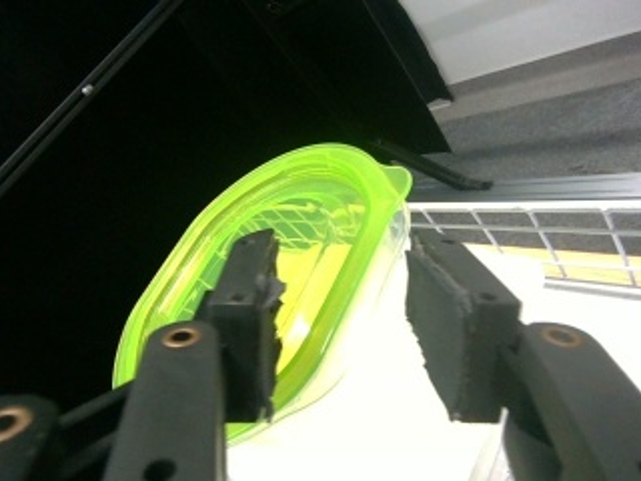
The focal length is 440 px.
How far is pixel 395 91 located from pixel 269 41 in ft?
1.28

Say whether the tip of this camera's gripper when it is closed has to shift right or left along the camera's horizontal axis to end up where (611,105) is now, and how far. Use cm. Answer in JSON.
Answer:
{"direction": "right", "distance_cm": 87.4}

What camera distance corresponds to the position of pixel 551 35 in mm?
1480

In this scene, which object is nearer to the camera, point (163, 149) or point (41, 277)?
point (41, 277)

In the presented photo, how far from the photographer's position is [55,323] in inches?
39.09

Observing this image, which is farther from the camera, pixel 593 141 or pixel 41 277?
pixel 593 141

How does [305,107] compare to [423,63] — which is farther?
[423,63]

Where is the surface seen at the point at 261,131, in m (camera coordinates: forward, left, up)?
(1.299, 0.178, 0.327)

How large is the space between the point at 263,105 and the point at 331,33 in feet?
0.92

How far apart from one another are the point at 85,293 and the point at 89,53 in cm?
56.6

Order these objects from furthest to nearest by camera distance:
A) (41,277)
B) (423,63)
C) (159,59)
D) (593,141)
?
(423,63) → (593,141) → (159,59) → (41,277)

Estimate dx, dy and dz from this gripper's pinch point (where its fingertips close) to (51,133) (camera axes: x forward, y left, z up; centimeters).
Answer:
(82.7, 60.2, 24.4)

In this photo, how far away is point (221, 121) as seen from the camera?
3.980 feet

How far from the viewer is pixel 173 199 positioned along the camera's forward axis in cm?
115.0

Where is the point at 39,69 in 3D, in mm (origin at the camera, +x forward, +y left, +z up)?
(928, 618, 376)

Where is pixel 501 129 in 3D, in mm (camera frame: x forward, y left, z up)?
(1556, -639, 393)

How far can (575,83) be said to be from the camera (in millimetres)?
1475

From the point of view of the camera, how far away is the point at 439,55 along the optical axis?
1.72 meters

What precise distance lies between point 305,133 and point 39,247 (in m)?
0.79

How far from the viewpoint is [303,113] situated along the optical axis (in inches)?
52.64

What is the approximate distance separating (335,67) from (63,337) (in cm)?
100.1

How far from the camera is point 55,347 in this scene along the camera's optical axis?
3.272 ft

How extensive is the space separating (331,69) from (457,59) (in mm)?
705

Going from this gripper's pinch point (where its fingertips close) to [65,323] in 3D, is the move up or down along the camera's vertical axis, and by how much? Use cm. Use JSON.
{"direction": "down", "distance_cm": 19.1}

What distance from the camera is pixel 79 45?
3.192 ft

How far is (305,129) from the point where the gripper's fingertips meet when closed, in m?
1.29

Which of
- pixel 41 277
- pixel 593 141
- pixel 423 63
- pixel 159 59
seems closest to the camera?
pixel 41 277
